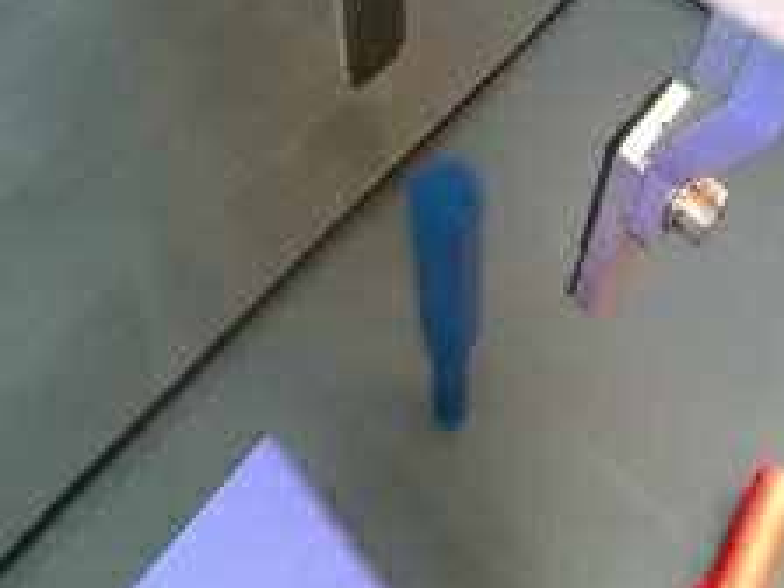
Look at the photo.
how wide the peg at pixel <449, 288> is (cm)?

1.9

